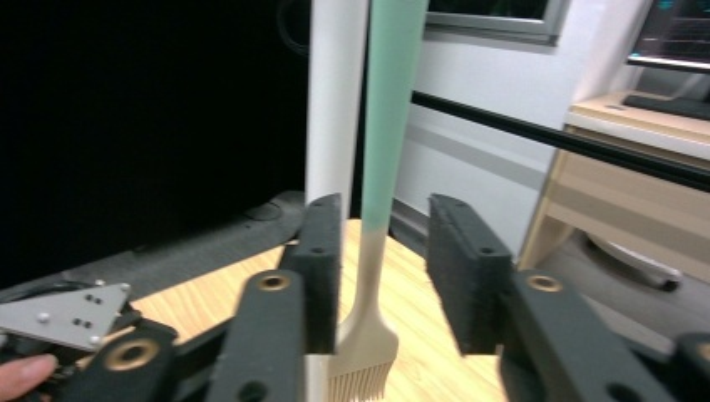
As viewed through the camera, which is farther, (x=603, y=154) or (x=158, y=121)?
(x=158, y=121)

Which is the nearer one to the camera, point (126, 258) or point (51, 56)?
point (51, 56)

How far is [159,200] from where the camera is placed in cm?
146.4

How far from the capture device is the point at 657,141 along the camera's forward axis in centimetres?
107.4

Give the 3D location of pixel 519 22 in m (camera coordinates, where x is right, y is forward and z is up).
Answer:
(0.586, 1.281, 0.631)

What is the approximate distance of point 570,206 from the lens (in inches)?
53.88

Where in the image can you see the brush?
(385, 126)

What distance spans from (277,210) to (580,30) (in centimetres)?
152.6

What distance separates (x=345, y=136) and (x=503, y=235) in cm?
160.7

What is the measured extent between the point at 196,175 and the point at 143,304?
113.3 cm

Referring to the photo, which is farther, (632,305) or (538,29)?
(632,305)

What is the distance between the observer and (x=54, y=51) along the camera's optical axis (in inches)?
41.04

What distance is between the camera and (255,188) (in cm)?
177.7

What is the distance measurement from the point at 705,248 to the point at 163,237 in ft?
6.353

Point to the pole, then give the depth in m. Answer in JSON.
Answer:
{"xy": [335, 92], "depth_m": 0.129}

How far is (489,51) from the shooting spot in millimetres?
1408

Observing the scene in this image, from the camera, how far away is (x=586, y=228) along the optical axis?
1.345 metres

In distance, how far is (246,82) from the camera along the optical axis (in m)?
1.500

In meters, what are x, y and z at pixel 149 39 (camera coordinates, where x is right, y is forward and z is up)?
(-0.675, 1.193, 0.533)
